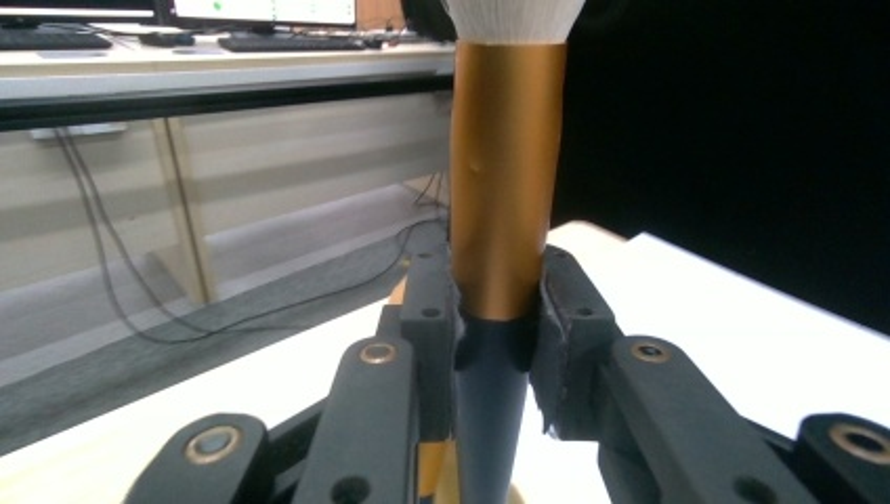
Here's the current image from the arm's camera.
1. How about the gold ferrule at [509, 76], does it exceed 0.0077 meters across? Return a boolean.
True
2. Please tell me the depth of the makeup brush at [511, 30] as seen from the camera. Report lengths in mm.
It's 74 millimeters away.
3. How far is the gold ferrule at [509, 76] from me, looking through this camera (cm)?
Around 7.2 centimeters.
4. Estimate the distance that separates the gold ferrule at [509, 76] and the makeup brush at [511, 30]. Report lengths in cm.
About 0.9 centimeters.
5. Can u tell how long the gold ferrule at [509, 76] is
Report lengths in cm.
Looks like 4.8 centimeters.
